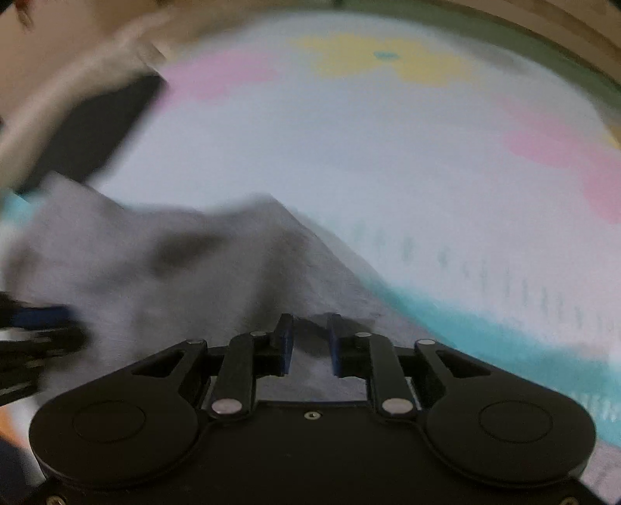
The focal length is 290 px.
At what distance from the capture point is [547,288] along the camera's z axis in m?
0.158

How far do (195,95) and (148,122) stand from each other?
0.276ft

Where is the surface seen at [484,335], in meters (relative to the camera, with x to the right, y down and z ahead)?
(0.105, 0.045, 0.154)

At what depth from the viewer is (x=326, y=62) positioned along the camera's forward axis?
37.0 centimetres

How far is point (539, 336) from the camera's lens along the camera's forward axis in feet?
0.473

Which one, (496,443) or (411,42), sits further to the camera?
(411,42)

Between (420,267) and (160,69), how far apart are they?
708 millimetres

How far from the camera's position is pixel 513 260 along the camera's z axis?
0.565 feet

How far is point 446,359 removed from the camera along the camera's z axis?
8.1 centimetres

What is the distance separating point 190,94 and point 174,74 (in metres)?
0.166

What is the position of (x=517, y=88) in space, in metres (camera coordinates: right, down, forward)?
(0.330, -0.285, 0.321)

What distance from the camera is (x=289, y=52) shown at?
414 mm

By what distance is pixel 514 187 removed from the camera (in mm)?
208

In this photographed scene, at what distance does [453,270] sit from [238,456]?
0.568 feet

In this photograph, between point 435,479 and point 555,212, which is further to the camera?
point 555,212

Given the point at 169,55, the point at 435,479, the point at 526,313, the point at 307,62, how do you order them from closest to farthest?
the point at 435,479 < the point at 526,313 < the point at 307,62 < the point at 169,55

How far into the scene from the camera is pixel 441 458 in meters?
0.041

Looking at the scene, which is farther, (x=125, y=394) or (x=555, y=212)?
(x=555, y=212)

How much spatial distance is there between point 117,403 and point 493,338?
18.8 cm

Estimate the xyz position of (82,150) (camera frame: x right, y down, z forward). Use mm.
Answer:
(-364, -176, 317)

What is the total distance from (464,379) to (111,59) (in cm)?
86.7

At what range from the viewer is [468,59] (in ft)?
1.240

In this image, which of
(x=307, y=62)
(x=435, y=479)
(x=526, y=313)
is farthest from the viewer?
(x=307, y=62)
